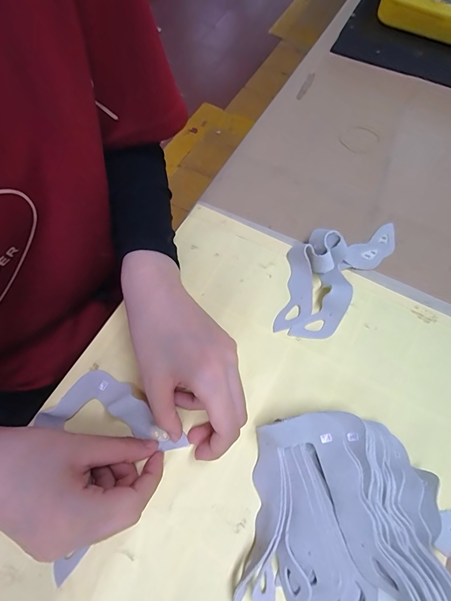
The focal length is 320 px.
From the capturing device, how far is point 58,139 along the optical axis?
8.14 inches

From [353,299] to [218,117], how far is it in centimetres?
128.2

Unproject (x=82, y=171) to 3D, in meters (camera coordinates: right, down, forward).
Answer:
(-0.107, -0.097, 0.237)

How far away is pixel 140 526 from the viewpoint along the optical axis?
0.751 ft

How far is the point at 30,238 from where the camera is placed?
25.2cm

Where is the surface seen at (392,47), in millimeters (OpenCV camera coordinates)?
(215, -325, 405)

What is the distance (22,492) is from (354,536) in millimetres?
208

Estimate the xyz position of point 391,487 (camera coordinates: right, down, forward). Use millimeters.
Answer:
(111, 125, 211)

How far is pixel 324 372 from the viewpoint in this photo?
0.271 metres

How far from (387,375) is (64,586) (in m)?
0.286

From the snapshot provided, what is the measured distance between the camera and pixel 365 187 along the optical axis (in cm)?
35.0

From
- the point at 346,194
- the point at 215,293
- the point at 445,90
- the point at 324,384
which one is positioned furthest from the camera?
the point at 445,90

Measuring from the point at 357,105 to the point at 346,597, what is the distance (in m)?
0.496

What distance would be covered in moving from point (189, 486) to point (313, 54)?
52.2 centimetres

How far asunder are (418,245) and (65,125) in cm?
32.8

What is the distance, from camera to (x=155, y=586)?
21.4 centimetres

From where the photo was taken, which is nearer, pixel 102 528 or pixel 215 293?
pixel 102 528

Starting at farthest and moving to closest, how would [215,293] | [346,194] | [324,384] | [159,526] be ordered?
[346,194] > [215,293] > [324,384] > [159,526]

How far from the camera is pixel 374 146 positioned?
0.376 meters

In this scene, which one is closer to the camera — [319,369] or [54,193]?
[54,193]

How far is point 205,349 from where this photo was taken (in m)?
0.218

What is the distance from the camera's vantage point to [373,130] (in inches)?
15.15

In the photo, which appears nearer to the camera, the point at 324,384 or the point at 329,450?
the point at 329,450
